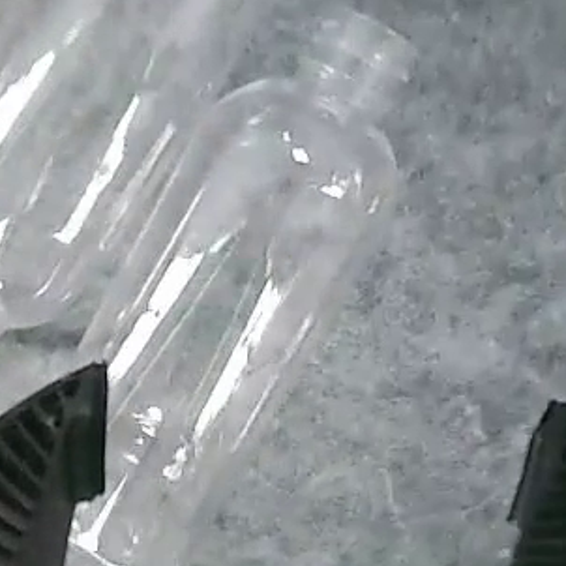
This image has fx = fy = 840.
<question>Tell me if the bottle seen at (216, 310) would slide into a 8 cm opening without touching the sides. Return JSON.</question>
<answer>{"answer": true}</answer>
